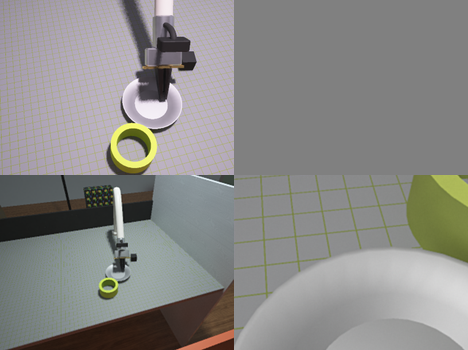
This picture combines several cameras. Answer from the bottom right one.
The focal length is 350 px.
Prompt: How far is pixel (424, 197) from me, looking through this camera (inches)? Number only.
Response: 7.6

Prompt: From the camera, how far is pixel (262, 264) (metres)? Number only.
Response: 0.203

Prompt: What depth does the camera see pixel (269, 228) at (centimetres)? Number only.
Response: 21.9

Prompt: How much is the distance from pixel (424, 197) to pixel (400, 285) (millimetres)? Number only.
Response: 50

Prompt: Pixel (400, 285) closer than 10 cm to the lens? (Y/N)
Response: N

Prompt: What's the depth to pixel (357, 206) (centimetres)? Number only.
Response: 23.3

